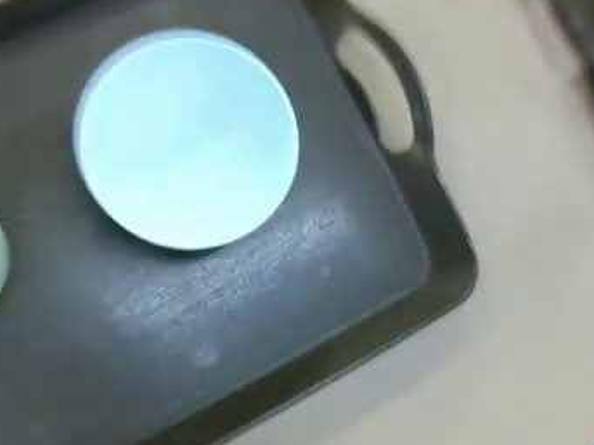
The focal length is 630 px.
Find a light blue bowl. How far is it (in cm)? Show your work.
Location: (186, 120)
Edges: (75, 139), (297, 139)
Size in pixels = 297 − 75 = 222 px
Physical size ≈ 11.4 cm
Depth = focal length × physical size / size in pixels = 630 × 11.4 / 222 = 32.4 cm
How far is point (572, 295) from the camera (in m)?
0.435
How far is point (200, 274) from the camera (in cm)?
35.7
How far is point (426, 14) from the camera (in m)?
0.420
